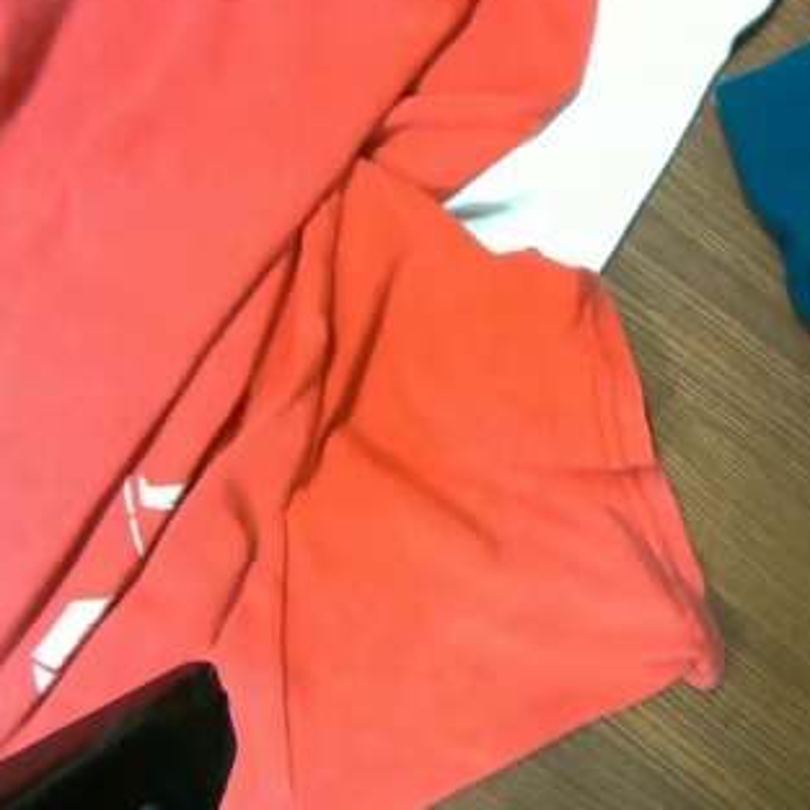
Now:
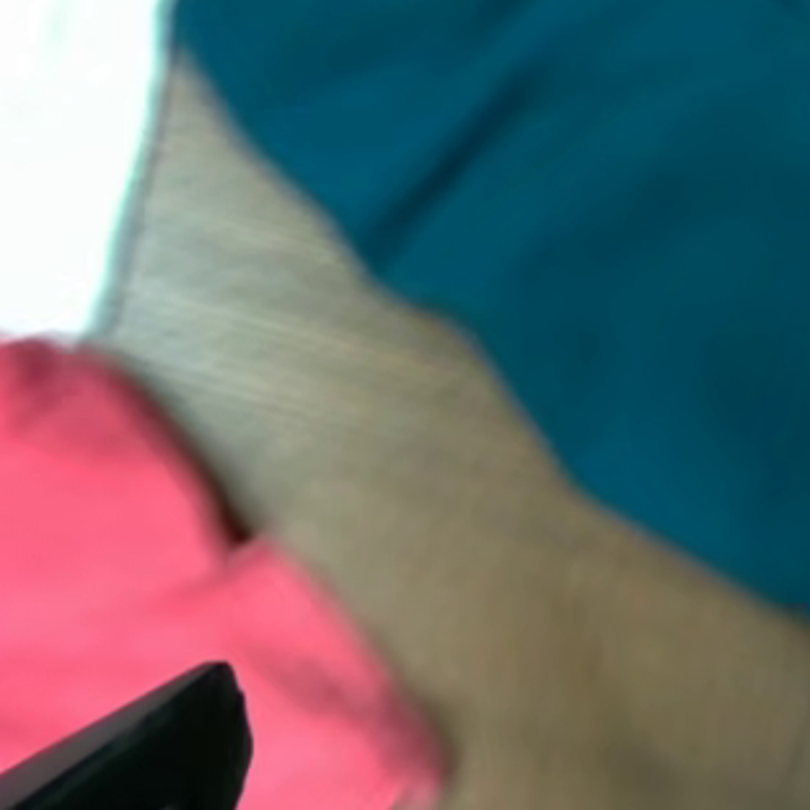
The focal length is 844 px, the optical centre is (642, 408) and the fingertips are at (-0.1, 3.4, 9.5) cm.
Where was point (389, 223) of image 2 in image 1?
out of view
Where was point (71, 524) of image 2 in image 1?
[564, 400]
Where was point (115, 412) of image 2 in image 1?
[616, 337]
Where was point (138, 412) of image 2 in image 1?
[626, 341]
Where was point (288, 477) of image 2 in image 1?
[681, 419]
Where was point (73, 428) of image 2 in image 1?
[596, 338]
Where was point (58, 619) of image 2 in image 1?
[523, 461]
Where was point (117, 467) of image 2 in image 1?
[611, 374]
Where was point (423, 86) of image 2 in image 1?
out of view
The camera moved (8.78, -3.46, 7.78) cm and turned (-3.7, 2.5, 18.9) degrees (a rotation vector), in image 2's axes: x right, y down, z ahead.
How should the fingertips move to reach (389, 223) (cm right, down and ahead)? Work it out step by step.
In image 1: out of view, so can't triangulate
Estimated depth: about 20.0 cm
Right of the camera = (x - centre x) * depth / focal length = (389 - 642) * 20.0 / 844 = -6.0 cm
Down from the camera = (y - centre y) * depth / focal length = (223 - 408) * 20.0 / 844 = -4.4 cm
From the fingertips = (right, down, depth) - fingertips = (-6.0, -4.4, 20.0) - (-0.1, 3.4, 9.5) = (-5.9, -7.8, 10.5) cm
Would the fingertips close on that exact spot? no
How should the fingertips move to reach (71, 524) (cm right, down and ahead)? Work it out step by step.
In image 1: (564, 400)
Lens distortion: small
Corrected for the turn = (564, 400) rotated by (3.7, -2.5, -18.9) degrees = (520, 378)
Shift in x = 520 - 71 = 449 px
Pixels from centre = 520 - 642 = -122 px
Depth = (focal length * move right - pixels from centre * move ahead) / shift = (844 * 8.78 - (-122) * 7.78) / 449 = (7410.32 - (-949.16)) / 449 = 8359.48 / 449 = 18.6 cm
Right of the camera: about -12.8 cm
Down from the camera: about 2.6 cm
From the fingertips = (right, down, depth) - fingertips = (-12.8, 2.6, 18.6) - (-0.1, 3.4, 9.5) = (-12.7, -0.8, 9.1) cm
Would the fingertips close on that exact spot? no
